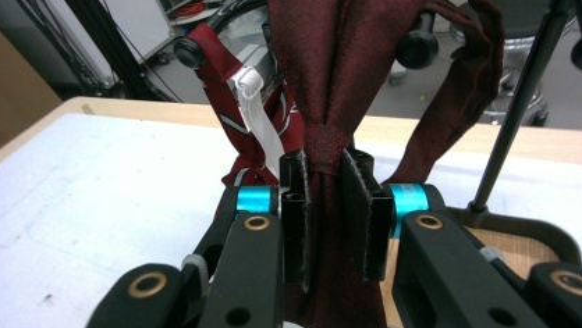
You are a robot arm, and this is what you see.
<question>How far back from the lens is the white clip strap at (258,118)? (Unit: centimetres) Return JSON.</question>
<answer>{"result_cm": 15.0}</answer>
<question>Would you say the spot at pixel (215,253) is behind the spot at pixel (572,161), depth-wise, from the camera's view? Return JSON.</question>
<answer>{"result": false}</answer>
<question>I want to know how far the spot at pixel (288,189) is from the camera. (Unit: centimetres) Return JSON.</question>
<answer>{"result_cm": 8.7}</answer>
